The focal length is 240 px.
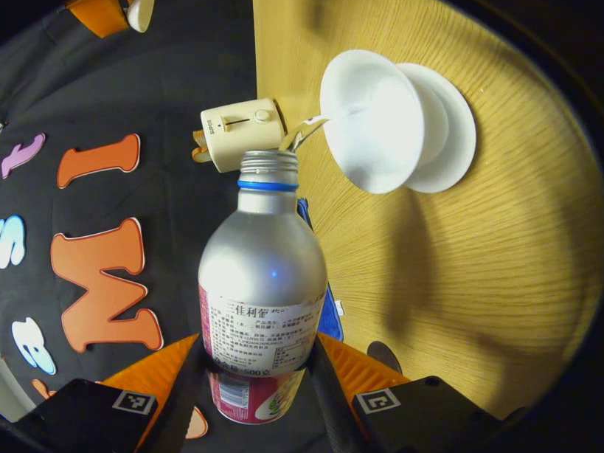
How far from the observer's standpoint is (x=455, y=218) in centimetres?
14.3

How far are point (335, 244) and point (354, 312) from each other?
0.127m

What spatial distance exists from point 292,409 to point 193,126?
2.901ft

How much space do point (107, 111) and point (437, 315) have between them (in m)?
0.826

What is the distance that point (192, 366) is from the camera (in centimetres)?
8.7

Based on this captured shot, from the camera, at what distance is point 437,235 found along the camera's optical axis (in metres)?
0.165

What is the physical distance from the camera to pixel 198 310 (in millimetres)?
506

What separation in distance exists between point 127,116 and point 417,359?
80.4cm

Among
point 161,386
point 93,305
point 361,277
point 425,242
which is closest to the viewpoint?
point 161,386

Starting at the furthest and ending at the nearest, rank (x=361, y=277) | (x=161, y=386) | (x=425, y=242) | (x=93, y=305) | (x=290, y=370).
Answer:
(x=93, y=305) → (x=361, y=277) → (x=425, y=242) → (x=290, y=370) → (x=161, y=386)

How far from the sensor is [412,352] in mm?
200

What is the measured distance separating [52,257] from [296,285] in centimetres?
76.4

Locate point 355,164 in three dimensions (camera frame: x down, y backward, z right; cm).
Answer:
(-4.2, -13.7, 3.4)

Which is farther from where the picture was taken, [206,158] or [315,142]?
[206,158]

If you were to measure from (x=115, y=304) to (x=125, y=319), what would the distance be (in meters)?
0.053

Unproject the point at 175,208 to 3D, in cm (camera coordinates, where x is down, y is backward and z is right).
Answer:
(-5.4, -51.1, -30.4)

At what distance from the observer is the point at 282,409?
0.352ft

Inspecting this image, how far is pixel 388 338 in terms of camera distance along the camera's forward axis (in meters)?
0.252

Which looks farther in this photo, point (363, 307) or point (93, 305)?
point (93, 305)

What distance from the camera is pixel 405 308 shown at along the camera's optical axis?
21.8 cm

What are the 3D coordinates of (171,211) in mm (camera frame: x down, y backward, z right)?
(-46, -509, -314)

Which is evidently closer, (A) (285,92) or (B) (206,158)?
(A) (285,92)

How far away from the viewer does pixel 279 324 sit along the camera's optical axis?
86 mm
